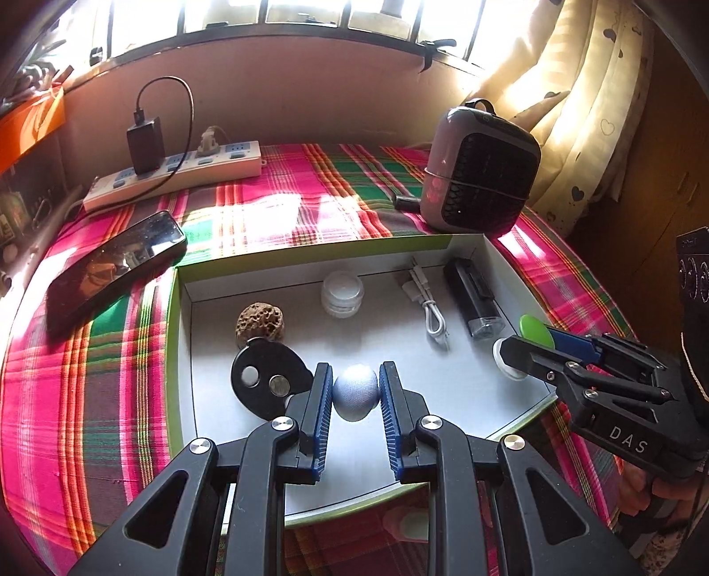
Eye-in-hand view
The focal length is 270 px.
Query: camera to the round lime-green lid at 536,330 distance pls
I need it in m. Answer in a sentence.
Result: That's 0.141 meters.
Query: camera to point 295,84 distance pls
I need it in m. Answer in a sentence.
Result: That's 0.339 meters.
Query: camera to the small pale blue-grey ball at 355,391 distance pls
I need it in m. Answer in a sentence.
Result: That's 0.105 meters.
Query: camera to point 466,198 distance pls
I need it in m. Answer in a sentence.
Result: That's 0.228 meters.
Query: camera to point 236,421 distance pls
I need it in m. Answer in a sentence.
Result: That's 0.125 meters.
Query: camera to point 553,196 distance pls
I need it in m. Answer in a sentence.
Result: That's 0.647 meters.
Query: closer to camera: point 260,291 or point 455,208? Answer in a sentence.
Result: That would be point 260,291.
